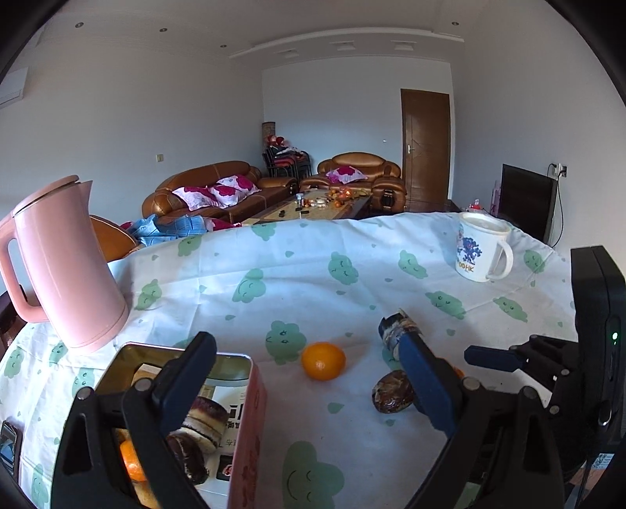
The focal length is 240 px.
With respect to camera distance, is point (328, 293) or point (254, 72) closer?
point (328, 293)

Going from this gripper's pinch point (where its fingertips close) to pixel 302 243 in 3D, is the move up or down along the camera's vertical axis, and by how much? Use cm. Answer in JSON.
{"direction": "up", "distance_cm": 7.4}

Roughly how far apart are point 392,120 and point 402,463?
4.377 m

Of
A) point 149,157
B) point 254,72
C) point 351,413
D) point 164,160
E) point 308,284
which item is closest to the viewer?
point 351,413

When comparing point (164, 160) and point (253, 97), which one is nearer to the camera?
point (164, 160)

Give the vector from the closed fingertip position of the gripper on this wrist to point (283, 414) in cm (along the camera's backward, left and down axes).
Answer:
(-4.3, 1.9, 8.8)

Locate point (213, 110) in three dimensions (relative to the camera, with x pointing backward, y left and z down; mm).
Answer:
(-2779, 1372, -2325)

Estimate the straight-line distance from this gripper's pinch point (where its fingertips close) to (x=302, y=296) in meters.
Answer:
0.189

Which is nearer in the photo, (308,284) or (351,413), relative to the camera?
(351,413)

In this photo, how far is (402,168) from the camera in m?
3.676

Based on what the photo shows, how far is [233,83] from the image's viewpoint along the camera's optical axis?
9.678ft

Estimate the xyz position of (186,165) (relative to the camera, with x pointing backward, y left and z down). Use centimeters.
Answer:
(-261.3, 154.3, -132.1)

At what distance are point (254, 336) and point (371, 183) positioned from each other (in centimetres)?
328.0

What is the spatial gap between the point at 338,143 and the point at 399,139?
3.527 ft

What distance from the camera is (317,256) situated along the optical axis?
0.385 m

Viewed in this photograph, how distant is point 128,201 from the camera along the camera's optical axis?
194.5cm

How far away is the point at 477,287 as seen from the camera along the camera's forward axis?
1.012 feet

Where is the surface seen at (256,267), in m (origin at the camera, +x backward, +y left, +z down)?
(-0.365, 0.076, -0.001)

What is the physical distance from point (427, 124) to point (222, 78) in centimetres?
344.3

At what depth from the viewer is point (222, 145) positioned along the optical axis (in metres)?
3.129

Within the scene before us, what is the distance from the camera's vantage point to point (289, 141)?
158.99 inches

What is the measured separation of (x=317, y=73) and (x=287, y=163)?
6.216 ft

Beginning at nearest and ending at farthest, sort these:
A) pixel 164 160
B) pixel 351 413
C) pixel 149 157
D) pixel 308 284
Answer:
pixel 351 413 < pixel 308 284 < pixel 149 157 < pixel 164 160

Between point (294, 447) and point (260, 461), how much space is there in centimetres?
2.9

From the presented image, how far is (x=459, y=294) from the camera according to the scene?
29.9cm

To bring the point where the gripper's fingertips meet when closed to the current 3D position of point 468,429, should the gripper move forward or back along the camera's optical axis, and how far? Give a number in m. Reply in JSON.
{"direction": "back", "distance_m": 0.087}

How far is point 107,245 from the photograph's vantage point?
876 millimetres
